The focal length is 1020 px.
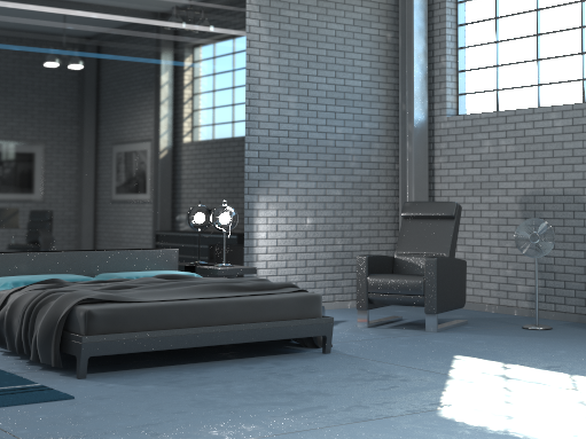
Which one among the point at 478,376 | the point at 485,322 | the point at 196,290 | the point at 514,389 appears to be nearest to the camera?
the point at 514,389

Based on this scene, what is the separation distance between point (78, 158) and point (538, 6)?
4697 millimetres

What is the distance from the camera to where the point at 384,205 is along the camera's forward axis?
428 inches

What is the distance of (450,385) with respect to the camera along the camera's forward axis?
19.9ft

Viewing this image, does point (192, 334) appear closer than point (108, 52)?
Yes

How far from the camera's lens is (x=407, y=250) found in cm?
931

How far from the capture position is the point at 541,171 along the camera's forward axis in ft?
31.6

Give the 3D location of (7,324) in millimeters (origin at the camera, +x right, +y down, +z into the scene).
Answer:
(-1942, 711, 7043)

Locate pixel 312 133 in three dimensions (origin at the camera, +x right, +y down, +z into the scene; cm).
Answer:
(20, -88, 1030)

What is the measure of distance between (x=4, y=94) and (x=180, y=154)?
1701 millimetres

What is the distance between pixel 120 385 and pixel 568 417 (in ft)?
8.33

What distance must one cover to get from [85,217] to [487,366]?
12.4ft

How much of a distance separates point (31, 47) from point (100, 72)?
641mm

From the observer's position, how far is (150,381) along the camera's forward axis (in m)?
6.20

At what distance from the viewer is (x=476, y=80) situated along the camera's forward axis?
10602 millimetres

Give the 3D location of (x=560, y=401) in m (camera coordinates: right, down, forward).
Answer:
(1.44, 0.98, 5.56)

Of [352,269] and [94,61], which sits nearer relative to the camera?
[94,61]

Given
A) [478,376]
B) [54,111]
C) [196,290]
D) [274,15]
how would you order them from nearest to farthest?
[478,376] → [196,290] → [54,111] → [274,15]

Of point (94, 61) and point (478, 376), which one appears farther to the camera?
point (94, 61)

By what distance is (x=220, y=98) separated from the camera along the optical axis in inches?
374

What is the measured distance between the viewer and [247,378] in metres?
6.28

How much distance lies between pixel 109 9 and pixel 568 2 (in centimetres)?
432

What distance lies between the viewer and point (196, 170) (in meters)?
9.37
